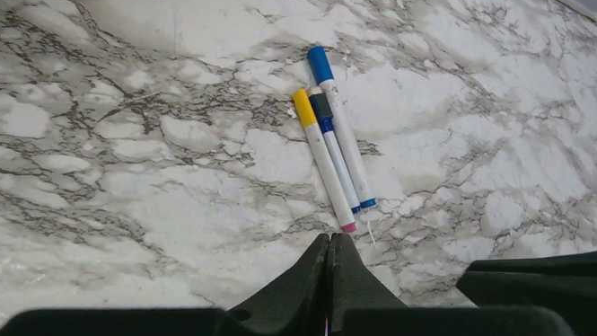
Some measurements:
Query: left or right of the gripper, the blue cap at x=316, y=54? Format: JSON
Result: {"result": "left"}
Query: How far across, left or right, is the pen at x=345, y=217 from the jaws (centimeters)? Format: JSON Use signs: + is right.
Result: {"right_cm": 0.4}
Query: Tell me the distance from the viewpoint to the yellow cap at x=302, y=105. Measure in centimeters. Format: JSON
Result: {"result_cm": 31.7}
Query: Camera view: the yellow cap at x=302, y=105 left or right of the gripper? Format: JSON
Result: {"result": "left"}
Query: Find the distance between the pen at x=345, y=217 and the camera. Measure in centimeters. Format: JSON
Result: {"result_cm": 31.3}
